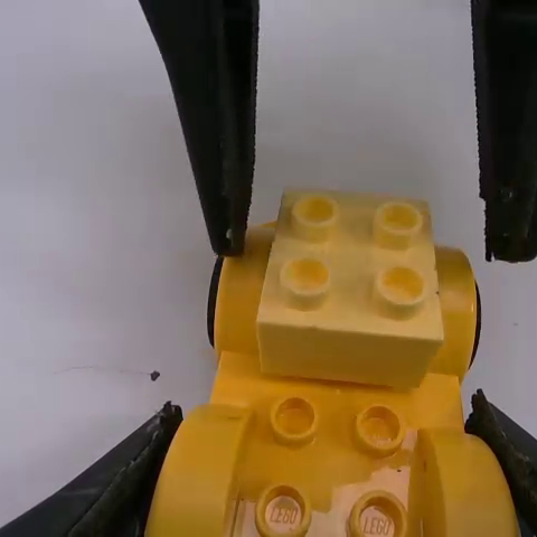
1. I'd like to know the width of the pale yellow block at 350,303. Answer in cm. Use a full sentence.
The real width of the pale yellow block at 350,303 is roughly 3.3 cm.
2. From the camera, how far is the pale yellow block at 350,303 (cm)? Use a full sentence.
The estimated depth of the pale yellow block at 350,303 from the camera is 8.0 cm.
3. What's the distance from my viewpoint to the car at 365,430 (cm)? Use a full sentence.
Relative to the camera, the car at 365,430 sits at a depth of 8.6 cm.
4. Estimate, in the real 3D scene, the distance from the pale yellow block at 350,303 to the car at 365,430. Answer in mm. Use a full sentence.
The car at 365,430 lies at a distance from the pale yellow block at 350,303 of about 26 mm.
